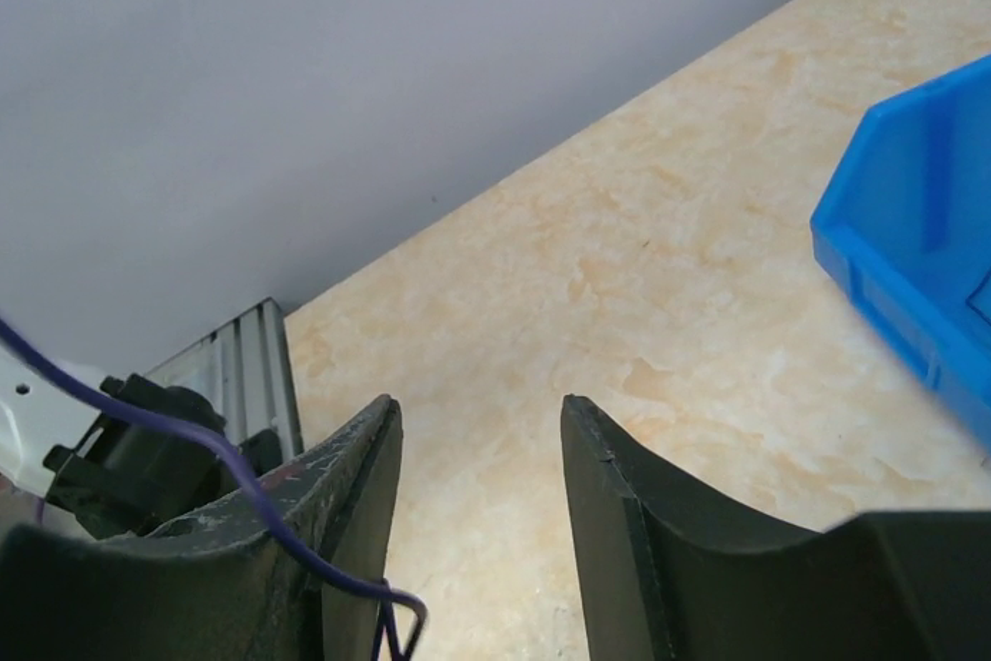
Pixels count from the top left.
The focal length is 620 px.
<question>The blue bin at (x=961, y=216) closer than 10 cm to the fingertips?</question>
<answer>no</answer>
